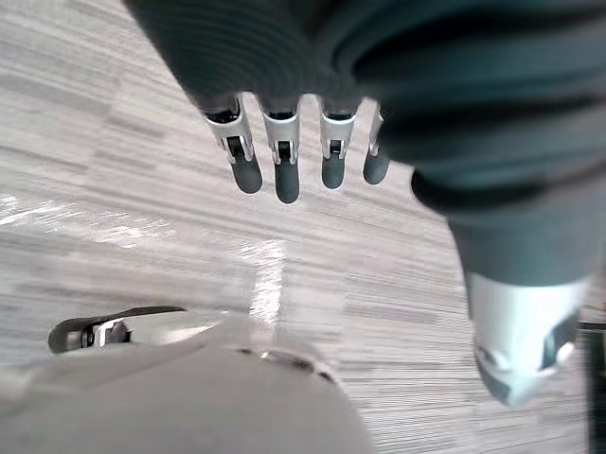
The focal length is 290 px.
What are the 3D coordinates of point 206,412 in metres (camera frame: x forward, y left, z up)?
(0.127, 0.046, -0.080)

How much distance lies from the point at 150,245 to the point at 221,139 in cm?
43.9

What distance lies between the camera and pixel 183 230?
1.705 feet

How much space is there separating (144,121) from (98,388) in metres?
0.52

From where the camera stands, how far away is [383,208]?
0.76 meters

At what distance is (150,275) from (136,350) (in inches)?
14.55

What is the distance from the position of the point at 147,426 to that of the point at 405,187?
2.617 feet

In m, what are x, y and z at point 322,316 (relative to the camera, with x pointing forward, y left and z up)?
(0.621, -0.026, -0.180)

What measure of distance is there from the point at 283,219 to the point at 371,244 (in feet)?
0.79

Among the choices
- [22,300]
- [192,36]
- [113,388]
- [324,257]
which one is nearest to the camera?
[192,36]

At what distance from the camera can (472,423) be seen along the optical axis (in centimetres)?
79.6

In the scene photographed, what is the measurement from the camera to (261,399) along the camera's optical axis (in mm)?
150

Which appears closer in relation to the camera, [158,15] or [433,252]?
[158,15]

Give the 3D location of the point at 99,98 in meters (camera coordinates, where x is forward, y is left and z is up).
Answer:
(0.495, 0.366, 0.235)

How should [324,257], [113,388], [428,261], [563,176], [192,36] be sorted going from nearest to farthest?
[563,176] → [192,36] → [113,388] → [324,257] → [428,261]

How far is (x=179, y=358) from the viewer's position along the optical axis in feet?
0.51

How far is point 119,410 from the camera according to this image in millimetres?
118

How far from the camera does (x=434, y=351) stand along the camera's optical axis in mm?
765

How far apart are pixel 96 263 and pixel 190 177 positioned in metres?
0.21

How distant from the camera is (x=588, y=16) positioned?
36 millimetres

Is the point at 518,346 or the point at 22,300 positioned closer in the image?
the point at 518,346

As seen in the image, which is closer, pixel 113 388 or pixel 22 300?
pixel 113 388

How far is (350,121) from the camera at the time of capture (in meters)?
0.14
